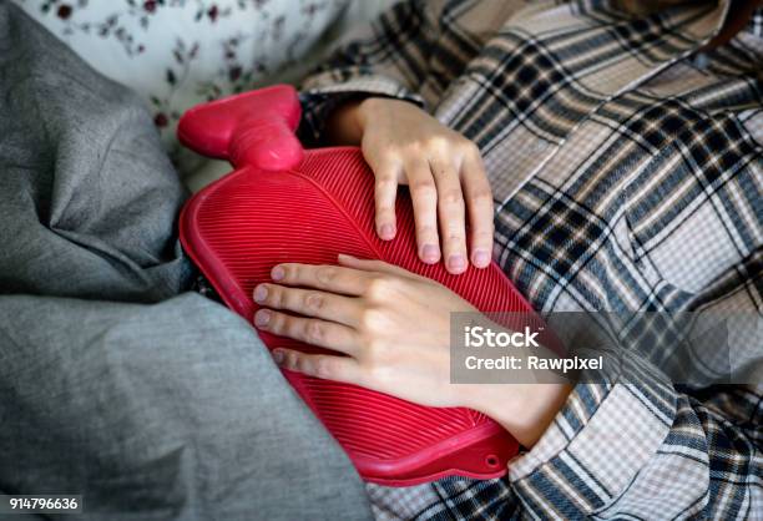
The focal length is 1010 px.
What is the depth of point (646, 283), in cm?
78.0
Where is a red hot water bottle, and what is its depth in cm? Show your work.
Position in the image: (317, 232)
Endpoints: (212, 105), (463, 475)
Span in the image = sqrt((463 - 212)^2 + (475 - 105)^2) = 447 px
Actual span: about 31.0 cm
Distance = focal length * actual span / span in the image = 1010 * 31.0 / 447 = 70.0 cm
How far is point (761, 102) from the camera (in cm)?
80.9
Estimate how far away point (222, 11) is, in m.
0.89
